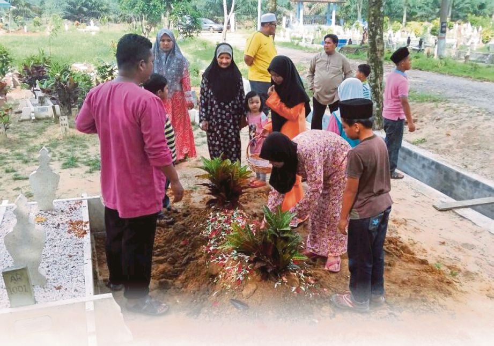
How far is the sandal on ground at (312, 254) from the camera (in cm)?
361.9
